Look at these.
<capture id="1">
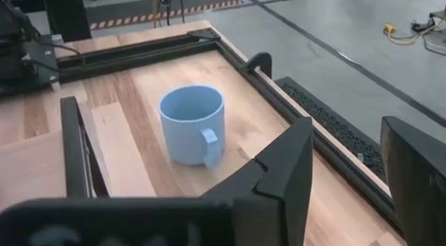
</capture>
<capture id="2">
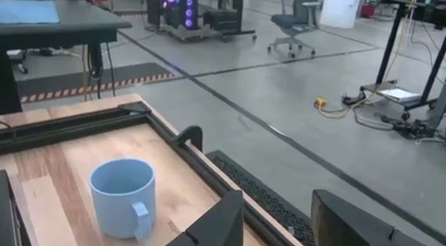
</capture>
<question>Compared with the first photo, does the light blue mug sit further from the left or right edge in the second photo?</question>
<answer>Right.</answer>
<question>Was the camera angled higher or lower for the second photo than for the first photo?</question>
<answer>Higher.</answer>
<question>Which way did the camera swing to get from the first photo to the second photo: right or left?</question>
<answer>Right.</answer>
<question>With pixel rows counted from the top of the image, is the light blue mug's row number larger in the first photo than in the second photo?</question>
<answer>No.</answer>
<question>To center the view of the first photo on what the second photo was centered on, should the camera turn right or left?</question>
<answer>Right.</answer>
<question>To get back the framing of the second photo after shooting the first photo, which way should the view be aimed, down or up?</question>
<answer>Up.</answer>
